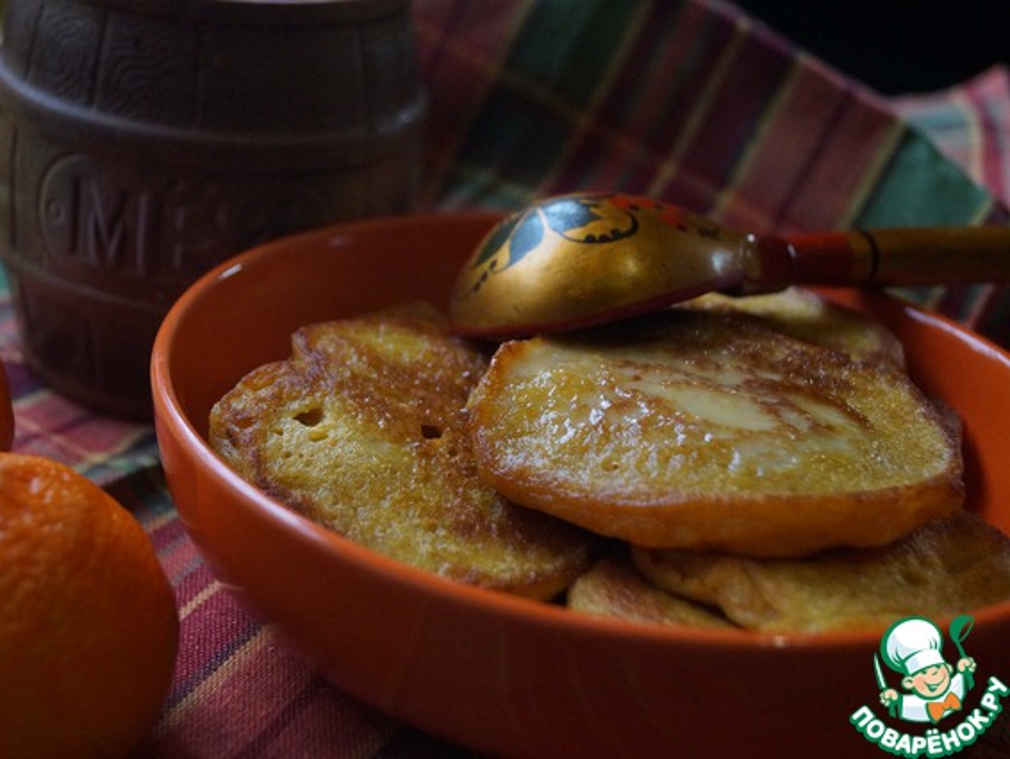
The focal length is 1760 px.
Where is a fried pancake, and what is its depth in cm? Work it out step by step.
Location: (714, 438)
Endpoints: (468, 406), (960, 467)
Apparent span = √((960 − 468)² + (467 − 406)²) = 496 px
True span ≈ 9.0 cm
Depth = focal length × true span ÷ apparent span = 1760 × 9.0 ÷ 496 = 31.9 cm
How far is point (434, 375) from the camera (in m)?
0.37
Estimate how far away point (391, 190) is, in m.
0.42
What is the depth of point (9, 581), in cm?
27.9
